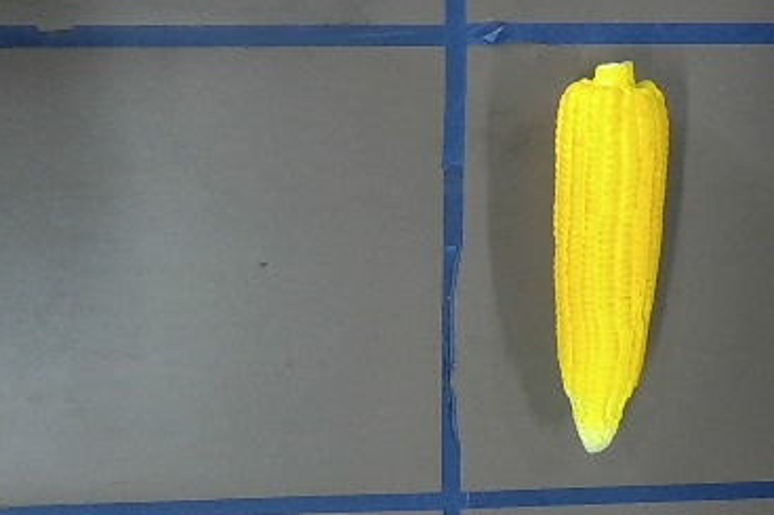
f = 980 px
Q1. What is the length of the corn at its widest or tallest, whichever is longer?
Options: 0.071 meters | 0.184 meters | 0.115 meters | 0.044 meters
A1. 0.184 meters

